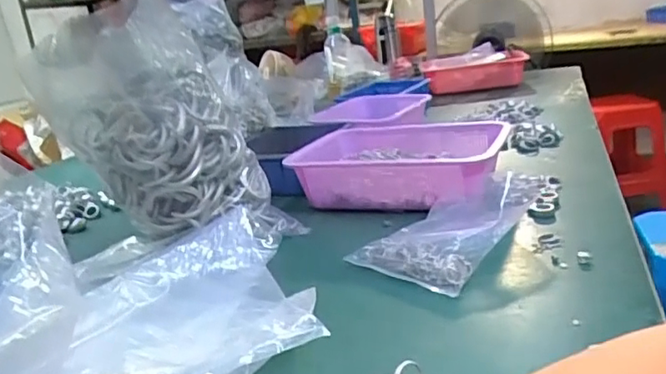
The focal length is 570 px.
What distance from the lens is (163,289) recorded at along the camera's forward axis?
635 mm

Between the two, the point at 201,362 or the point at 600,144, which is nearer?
the point at 201,362

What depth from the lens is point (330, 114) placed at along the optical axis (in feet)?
3.831

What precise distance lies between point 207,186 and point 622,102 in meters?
1.845

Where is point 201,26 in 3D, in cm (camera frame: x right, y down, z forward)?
(-35.3, -43.2, 154.5)

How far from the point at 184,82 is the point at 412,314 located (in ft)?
1.257

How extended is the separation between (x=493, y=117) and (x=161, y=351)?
0.936 metres

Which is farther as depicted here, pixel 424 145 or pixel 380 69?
pixel 380 69

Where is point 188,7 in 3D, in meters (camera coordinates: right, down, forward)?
(-0.380, -0.472, 1.510)

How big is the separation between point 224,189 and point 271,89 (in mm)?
642

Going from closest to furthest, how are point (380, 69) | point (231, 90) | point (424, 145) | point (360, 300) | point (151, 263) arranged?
point (360, 300) < point (151, 263) < point (424, 145) < point (231, 90) < point (380, 69)

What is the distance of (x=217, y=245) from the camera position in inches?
26.87

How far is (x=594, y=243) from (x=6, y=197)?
35.10 inches

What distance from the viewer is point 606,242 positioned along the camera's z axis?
0.641 m

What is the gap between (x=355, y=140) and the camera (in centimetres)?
99.3

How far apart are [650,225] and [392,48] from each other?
1.880m

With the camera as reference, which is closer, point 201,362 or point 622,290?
point 201,362

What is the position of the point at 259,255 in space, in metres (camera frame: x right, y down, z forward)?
(-0.088, 0.082, 0.688)

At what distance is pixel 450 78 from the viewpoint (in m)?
1.572

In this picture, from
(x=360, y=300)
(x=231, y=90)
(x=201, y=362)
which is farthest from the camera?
(x=231, y=90)

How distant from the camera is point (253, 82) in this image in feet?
3.941

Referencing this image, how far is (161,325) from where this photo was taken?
1.862 feet

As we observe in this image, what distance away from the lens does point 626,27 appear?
203.8 centimetres
